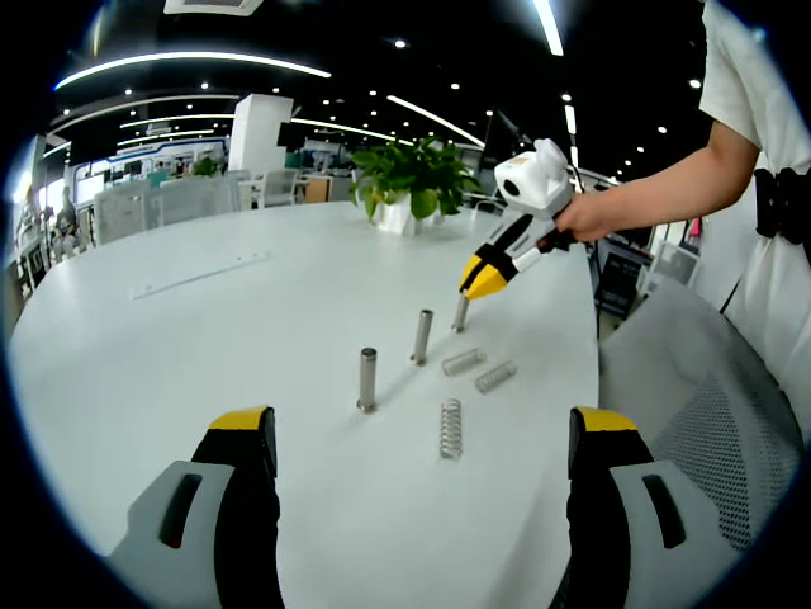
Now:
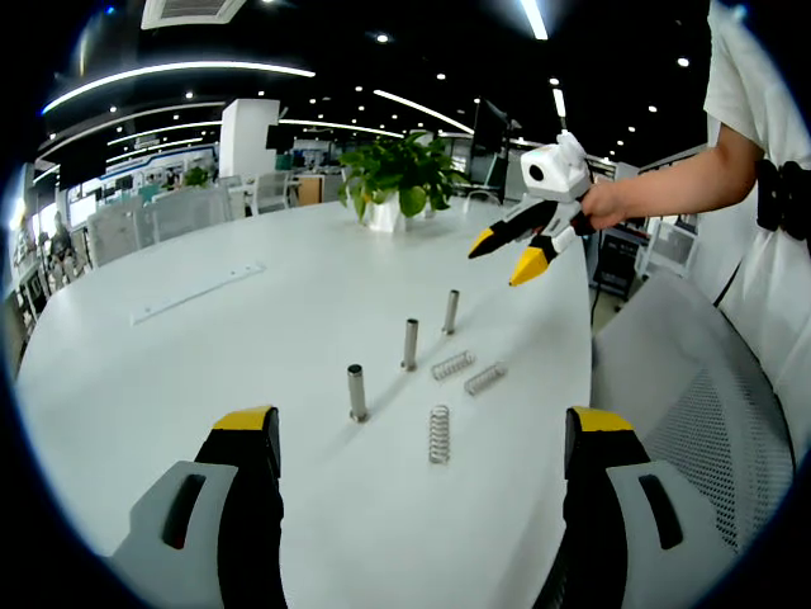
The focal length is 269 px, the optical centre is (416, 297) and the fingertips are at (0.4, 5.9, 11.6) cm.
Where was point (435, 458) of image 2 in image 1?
[446, 452]
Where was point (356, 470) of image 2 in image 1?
[362, 461]
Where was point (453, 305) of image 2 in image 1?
[464, 303]
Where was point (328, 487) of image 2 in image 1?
[331, 478]
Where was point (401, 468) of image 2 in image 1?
[409, 461]
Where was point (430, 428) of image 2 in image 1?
[441, 422]
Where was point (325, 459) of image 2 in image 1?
[328, 449]
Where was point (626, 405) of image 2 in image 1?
[631, 411]
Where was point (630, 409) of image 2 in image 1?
[635, 413]
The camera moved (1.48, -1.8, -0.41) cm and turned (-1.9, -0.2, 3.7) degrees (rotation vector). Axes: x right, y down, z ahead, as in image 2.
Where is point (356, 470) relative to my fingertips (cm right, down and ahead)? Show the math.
Match in image 1: (362, 461)
Lens distortion: too large to triangulate
Estimated depth ≈ 16.9 cm
Right of the camera ≈ -4.5 cm
Down from the camera ≈ 13.0 cm
Offset = (right, down, depth) - fingertips = (-4.5, 13.0, 16.9) - (0.4, 5.9, 11.6) = (-4.9, 7.1, 5.3) cm
Would the fingertips close on that exact spot? no
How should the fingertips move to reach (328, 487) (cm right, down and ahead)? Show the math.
Match in image 1: (331, 478)
Lens distortion: too large to triangulate
Estimated depth ≈ 15.1 cm
Right of the camera ≈ -6.3 cm
Down from the camera ≈ 13.7 cm
Offset = (right, down, depth) - fingertips = (-6.3, 13.7, 15.1) - (0.4, 5.9, 11.6) = (-6.7, 7.8, 3.5) cm
Would the fingertips close on that exact spot? no
